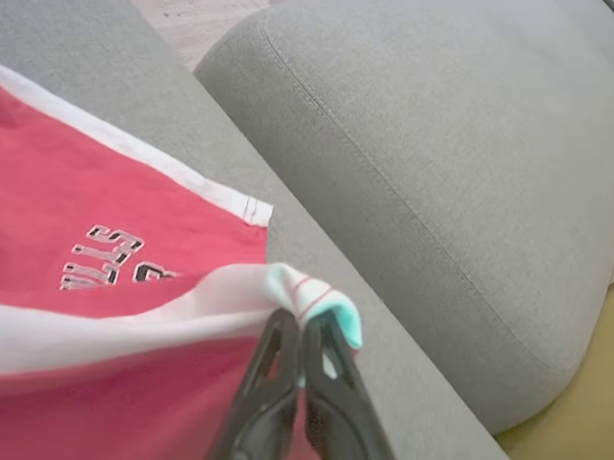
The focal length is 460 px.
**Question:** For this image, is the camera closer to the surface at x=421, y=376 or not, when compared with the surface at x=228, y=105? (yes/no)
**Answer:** yes

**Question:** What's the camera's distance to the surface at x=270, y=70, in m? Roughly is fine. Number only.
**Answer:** 0.50

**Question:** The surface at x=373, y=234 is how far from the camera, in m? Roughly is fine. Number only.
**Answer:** 0.49

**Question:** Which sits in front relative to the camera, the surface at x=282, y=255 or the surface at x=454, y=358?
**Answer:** surface at x=282, y=255

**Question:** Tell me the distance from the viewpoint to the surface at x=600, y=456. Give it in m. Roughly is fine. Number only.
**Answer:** 0.42

